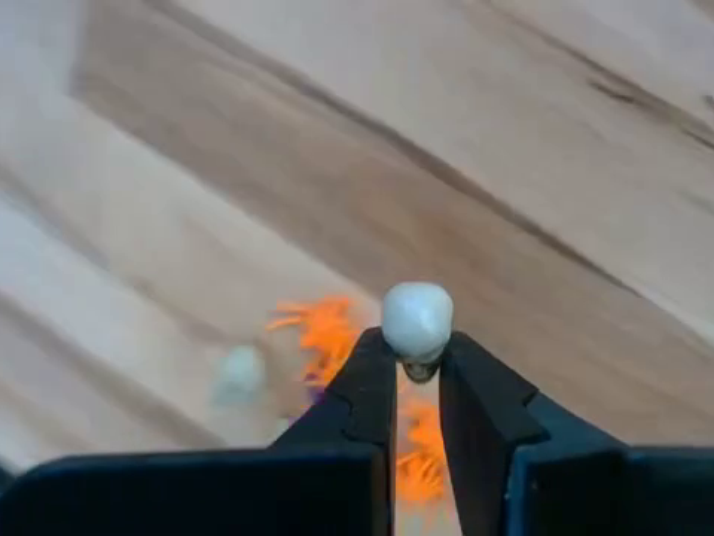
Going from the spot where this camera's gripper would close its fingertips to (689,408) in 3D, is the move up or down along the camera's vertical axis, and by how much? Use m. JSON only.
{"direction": "down", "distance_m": 0.020}

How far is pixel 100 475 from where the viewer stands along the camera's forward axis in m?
0.035

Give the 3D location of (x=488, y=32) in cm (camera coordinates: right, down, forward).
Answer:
(3.0, -5.4, 10.8)

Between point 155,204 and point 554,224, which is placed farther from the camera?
point 155,204

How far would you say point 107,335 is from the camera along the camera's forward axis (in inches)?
7.08

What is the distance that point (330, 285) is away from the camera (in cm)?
14.5

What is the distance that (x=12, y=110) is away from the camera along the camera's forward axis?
155 millimetres

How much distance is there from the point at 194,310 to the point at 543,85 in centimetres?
12.5

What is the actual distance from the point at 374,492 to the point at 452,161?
0.099 meters

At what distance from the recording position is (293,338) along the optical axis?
0.156m

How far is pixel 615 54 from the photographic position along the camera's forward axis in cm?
10.2

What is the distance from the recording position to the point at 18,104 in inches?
6.03

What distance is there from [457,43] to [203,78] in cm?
6.8

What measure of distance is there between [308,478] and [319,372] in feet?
0.407

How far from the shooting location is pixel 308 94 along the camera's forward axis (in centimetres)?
12.5

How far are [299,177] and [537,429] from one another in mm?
95

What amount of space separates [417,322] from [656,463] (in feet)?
0.201

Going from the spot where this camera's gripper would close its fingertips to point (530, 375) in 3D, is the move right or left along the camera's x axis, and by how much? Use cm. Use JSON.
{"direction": "right", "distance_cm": 3.4}

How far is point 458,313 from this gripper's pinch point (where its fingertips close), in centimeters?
3.1

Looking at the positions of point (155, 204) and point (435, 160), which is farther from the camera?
point (155, 204)

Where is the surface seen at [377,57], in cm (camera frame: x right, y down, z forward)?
(0.5, -5.1, 11.7)

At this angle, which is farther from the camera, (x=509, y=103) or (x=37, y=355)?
(x=37, y=355)

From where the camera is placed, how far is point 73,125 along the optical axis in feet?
0.492

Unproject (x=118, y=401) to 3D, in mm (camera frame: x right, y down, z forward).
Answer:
(-93, 52, 192)

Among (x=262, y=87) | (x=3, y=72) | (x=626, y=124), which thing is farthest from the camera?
(x=3, y=72)

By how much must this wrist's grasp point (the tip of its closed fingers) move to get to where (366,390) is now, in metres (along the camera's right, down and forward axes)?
(-0.015, 0.000, -0.034)

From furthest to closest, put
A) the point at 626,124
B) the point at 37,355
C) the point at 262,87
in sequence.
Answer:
1. the point at 37,355
2. the point at 262,87
3. the point at 626,124
